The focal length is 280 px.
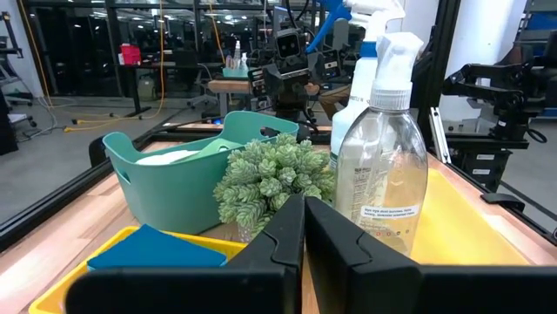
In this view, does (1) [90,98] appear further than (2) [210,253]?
Yes

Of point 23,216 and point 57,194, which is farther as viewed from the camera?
point 57,194

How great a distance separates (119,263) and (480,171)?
2.887 ft

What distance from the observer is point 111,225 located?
1.343 feet

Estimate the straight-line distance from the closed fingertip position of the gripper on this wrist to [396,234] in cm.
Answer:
17.2

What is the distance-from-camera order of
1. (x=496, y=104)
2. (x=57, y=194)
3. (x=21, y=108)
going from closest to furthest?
1. (x=57, y=194)
2. (x=496, y=104)
3. (x=21, y=108)

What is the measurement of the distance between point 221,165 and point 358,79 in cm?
20.5

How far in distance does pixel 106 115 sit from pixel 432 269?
15.811 ft

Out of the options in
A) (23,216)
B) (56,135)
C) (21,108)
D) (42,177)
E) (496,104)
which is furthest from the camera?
(21,108)

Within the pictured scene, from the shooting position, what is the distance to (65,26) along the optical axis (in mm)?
4386

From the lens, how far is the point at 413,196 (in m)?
0.238

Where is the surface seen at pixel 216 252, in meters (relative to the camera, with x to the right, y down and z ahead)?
(-0.059, 0.086, 0.260)

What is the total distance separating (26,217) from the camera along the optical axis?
399mm

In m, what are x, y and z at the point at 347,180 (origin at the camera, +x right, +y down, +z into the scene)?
(0.061, 0.018, 0.255)

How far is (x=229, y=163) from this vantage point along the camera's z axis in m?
0.368

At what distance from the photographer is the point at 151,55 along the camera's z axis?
4106 millimetres

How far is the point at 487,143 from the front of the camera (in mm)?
754

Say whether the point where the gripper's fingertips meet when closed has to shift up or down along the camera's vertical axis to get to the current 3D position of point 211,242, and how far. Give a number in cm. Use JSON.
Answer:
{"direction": "down", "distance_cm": 6.7}

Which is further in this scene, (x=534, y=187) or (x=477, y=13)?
(x=477, y=13)

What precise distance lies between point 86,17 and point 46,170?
3139 millimetres

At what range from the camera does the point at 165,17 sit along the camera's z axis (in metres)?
4.262

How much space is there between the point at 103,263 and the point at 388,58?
0.301 m

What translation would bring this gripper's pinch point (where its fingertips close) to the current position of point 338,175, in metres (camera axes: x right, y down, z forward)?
(0.046, -0.004, 0.162)

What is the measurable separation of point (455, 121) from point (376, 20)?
419.8 centimetres

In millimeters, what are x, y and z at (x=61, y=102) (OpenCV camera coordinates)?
(-3603, -940, 4591)

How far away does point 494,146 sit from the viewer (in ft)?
2.482

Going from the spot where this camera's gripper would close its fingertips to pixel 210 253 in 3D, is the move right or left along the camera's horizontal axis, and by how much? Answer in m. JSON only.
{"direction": "left", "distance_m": 0.075}
